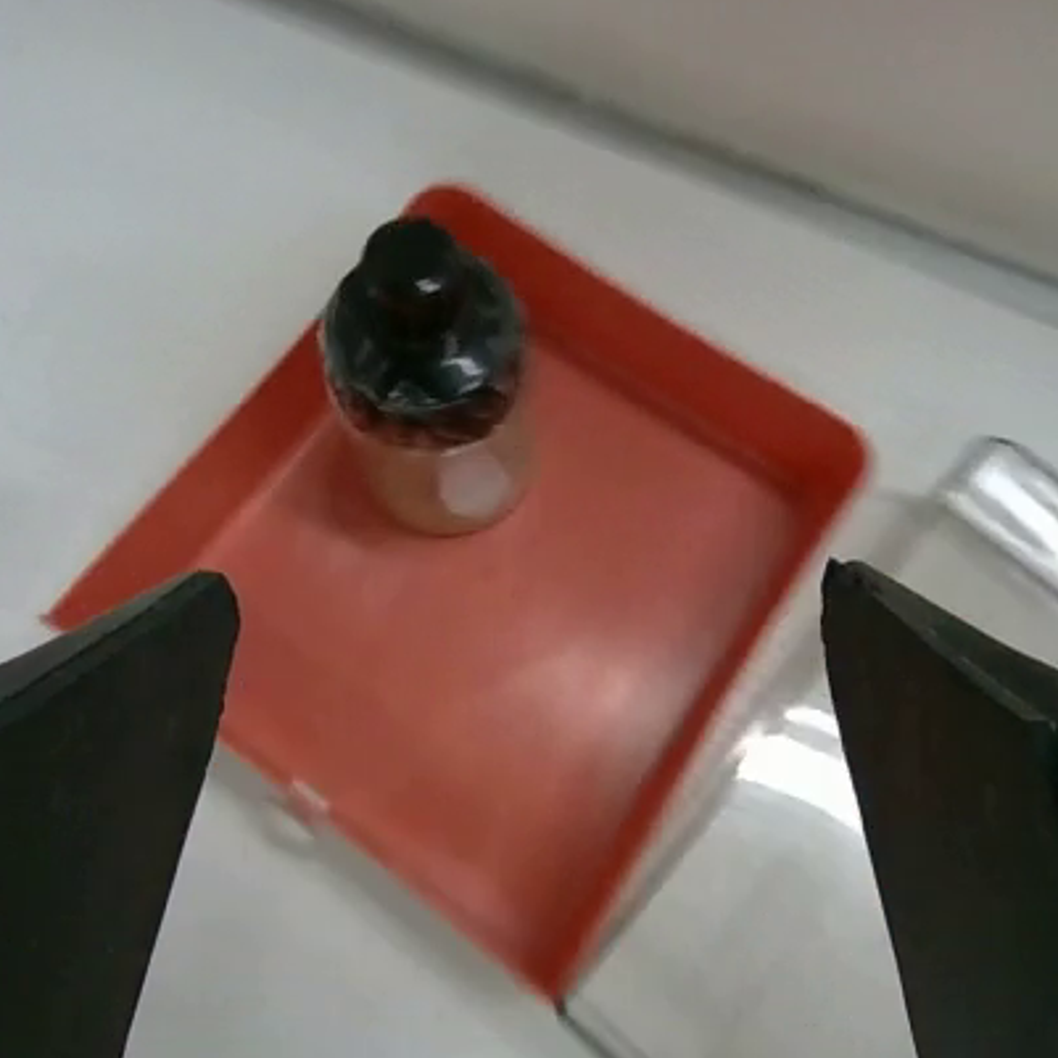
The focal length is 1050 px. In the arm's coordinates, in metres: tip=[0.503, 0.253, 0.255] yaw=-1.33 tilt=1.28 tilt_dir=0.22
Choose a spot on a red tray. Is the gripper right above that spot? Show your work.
Red tray: at (494, 697)
Where the gripper would land: (506, 770)
Gap right in the picture ≈ -0.004 m
Gap up in the picture ≈ 0.024 m
Picture right, in the arm's axes = (cos(yaw), sin(yaw)) = (cos(-1.33), sin(-1.33)) = (0.238, -0.971)
Picture up, in the arm's axes = (-sin(yaw), cos(yaw)) = (0.971, 0.238)
Move = gap right × picture right + gap up × picture up = -0.004 × (0.238, -0.971) + 0.024 × (0.971, 0.238) = (0.022, 0.010) m
New position = tip + move = (0.503, 0.253) + (0.022, 0.010) = (0.525, 0.263) m
Distance to move = √(0.022² + 0.010²) = 0.024 m
Lined up (within 0.02 m)? 0.024 ≥ 0.02, so no
